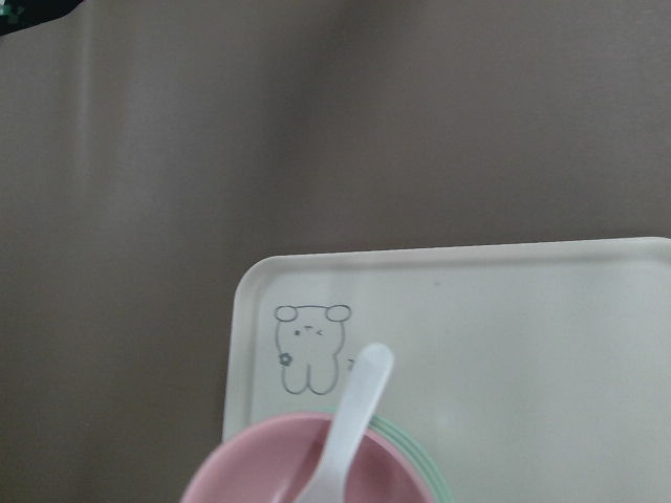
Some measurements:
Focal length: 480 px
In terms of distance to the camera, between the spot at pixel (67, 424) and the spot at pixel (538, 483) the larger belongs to the spot at pixel (67, 424).
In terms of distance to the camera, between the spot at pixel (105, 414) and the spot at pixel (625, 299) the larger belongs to the spot at pixel (105, 414).
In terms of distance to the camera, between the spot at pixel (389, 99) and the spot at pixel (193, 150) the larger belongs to the spot at pixel (193, 150).
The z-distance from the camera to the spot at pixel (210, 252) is 0.397m.
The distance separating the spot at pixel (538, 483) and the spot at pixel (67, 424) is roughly 0.373m.
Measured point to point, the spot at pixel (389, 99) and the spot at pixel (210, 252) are 0.187m apart.
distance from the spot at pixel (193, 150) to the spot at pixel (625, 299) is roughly 0.349m
